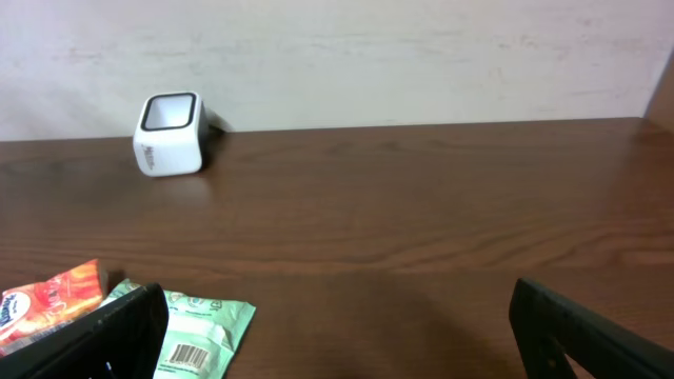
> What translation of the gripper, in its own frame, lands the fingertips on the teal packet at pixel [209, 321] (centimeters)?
left: 9.4, then down: 12.5, then forward: 11.7
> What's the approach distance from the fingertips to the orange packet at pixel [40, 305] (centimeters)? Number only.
13.1
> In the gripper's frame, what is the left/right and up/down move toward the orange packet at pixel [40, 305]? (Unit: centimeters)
left: 23.3, then down: 12.5
